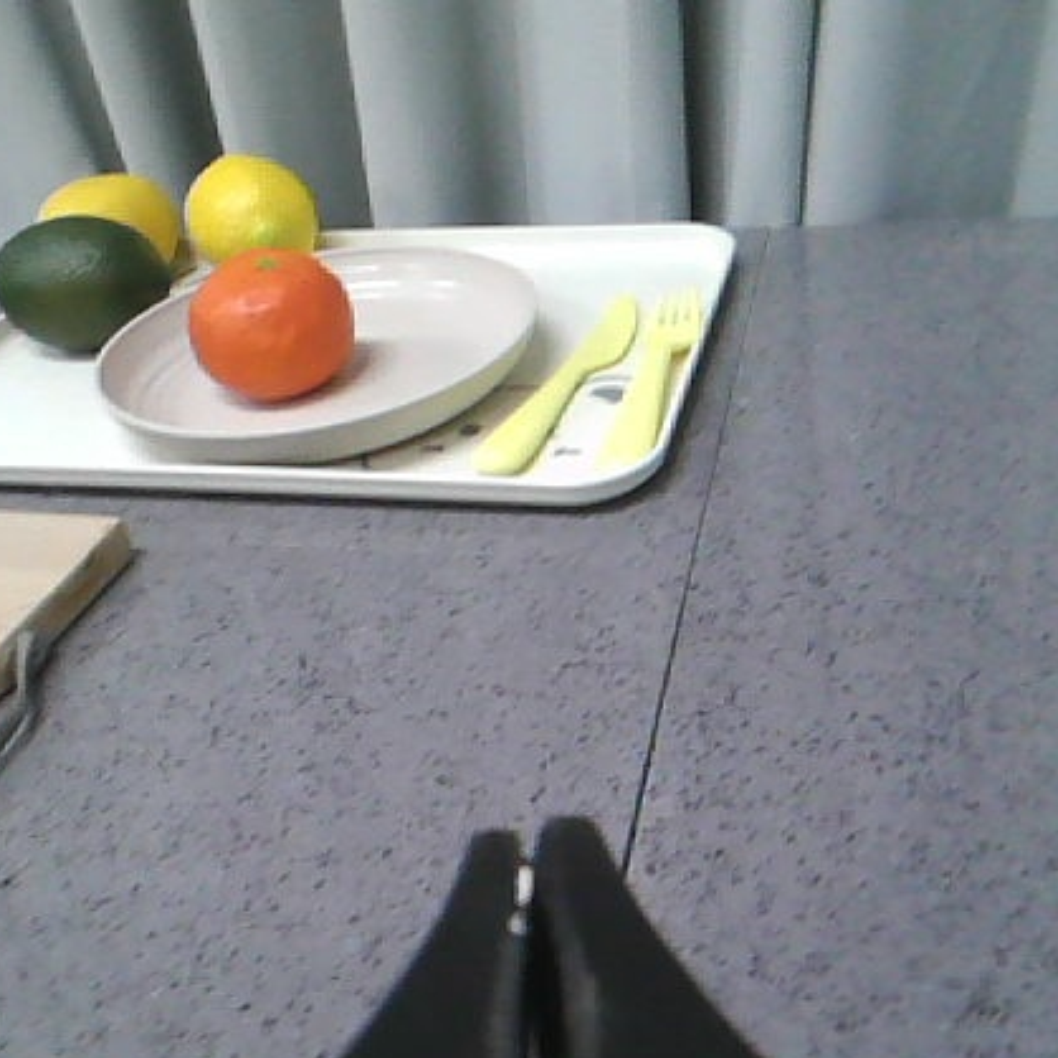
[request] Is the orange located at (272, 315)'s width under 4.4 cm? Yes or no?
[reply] No
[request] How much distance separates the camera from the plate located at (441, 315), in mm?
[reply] 616 mm
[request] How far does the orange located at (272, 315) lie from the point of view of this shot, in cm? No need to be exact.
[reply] 53 cm
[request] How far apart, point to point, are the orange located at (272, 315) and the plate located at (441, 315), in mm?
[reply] 111 mm
